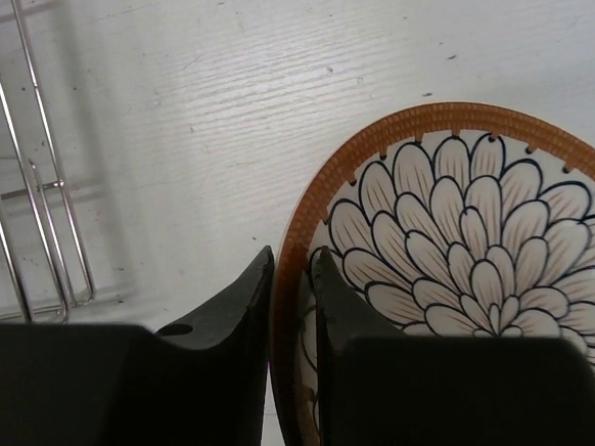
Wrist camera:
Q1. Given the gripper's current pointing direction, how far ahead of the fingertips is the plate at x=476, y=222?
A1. 1.7 cm

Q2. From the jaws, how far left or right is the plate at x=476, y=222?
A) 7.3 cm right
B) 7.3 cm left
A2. A

